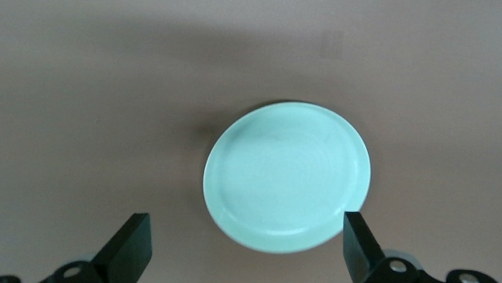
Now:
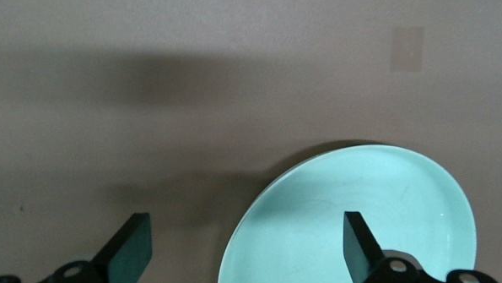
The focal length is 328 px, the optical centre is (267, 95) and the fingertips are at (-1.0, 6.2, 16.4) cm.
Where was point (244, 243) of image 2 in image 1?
[220, 156]
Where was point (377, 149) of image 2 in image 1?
[309, 106]
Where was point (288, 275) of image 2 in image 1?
[249, 181]
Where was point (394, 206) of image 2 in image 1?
[320, 145]
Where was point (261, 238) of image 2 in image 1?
[232, 155]
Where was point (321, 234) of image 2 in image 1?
[271, 156]
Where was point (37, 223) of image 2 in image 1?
[105, 130]
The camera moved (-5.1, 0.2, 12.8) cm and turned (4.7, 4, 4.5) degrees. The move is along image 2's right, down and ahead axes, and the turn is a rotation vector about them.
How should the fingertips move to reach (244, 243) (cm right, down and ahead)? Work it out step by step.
Match in image 1: (220, 156)
Lens distortion: small
With the camera's turn undone = (220, 156) rotated by (-4.7, -4, -4.5) degrees = (201, 190)
Parallax in y = 190 - 243 = -53 px
Pixels from centre = 190 - 95 = 95 px
Depth = (focal length * move down - pixels from centre * move ahead) / parallax = (328 * 0.2 - 95 * 12.8) / (-53) = (65.6 - 1216) / (-53) = -1150.4 / (-53) = 21.7 cm
Right of the camera = (x - centre x) * depth / focal length = (244 - 267) * 21.7 / 328 = -1.5 cm
Down from the camera = (y - centre y) * depth / focal length = (243 - 95) * 21.7 / 328 = 9.8 cm
From the fingertips = (right, down, depth) - fingertips = (-1.5, 9.8, 21.7) - (-1.0, 6.2, 16.4) = (-0.5, 3.6, 5.3) cm
Between the fingers? no
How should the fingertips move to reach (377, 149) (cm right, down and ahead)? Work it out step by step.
Match in image 1: (309, 106)
Lens distortion: small
With the camera's turn undone = (309, 106) rotated by (-4.7, -4, -4.5) degrees = (288, 130)
Parallax in x = 288 - 377 = -89 px
Pixels from centre = 288 - 267 = 21 px
Depth = (focal length * move right - pixels from centre * move ahead) / parallax = (328 * (-5.1) - 21 * 12.8) / (-89) = (-1672.8 - 268.8) / (-89) = -1941.6 / (-89) = 21.8 cm
Right of the camera = (x - centre x) * depth / focal length = (377 - 267) * 21.8 / 328 = 7.3 cm
Down from the camera = (y - centre y) * depth / focal length = (149 - 95) * 21.8 / 328 = 3.6 cm
From the fingertips = (right, down, depth) - fingertips = (7.3, 3.6, 21.8) - (-1.0, 6.2, 16.4) = (8.3, -2.6, 5.4) cm
Between the fingers? no
